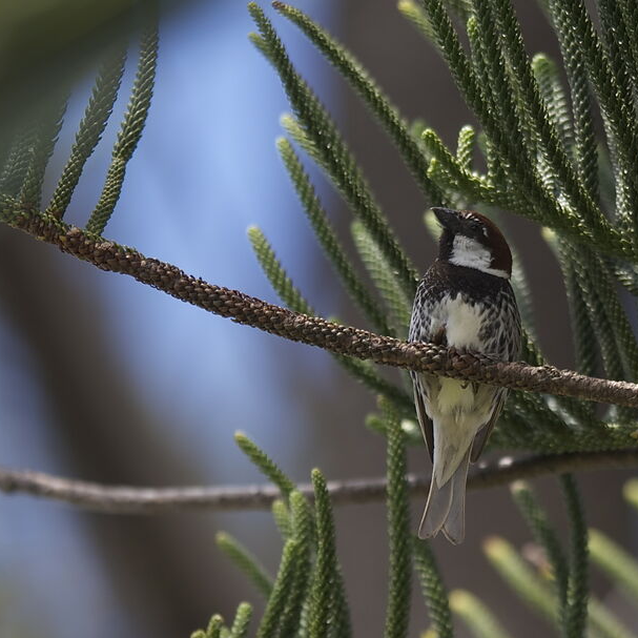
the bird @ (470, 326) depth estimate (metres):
0.474
